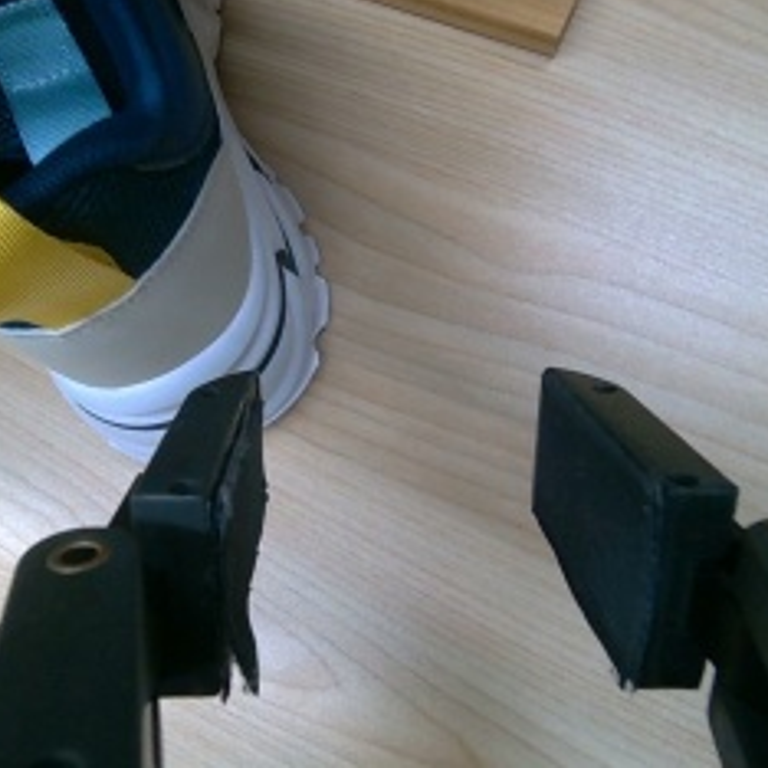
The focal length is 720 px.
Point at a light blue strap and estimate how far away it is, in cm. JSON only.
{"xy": [37, 60], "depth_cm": 16.4}
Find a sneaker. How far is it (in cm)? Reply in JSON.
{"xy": [90, 218], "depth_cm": 11.8}
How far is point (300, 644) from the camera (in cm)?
19.0
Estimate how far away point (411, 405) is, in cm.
19.6
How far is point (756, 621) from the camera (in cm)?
6.4
